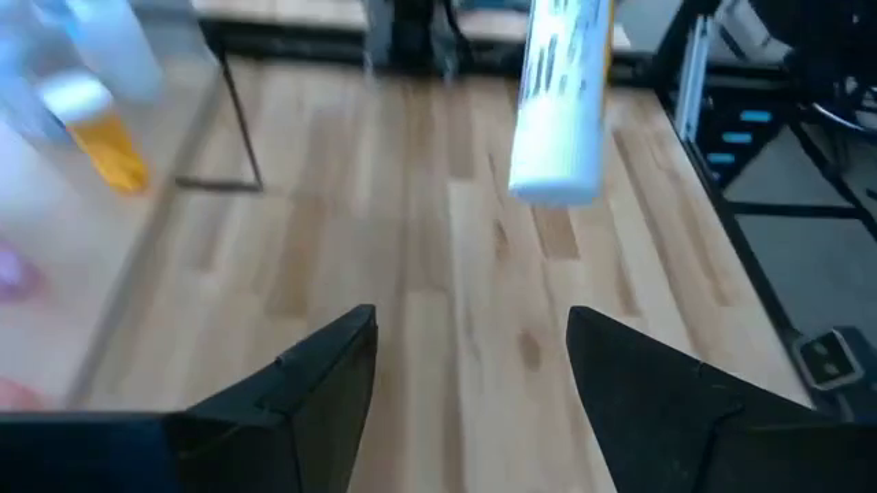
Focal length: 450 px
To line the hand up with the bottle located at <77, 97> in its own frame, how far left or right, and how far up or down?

Move the gripper 192 millimeters left and 52 millimeters up.

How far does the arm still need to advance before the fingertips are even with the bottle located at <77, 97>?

134 millimeters along the approach axis.

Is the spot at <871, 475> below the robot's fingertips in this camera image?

Yes.

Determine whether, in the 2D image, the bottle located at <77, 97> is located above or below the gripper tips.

In the 2D image, the bottle located at <77, 97> is above the gripper tips.

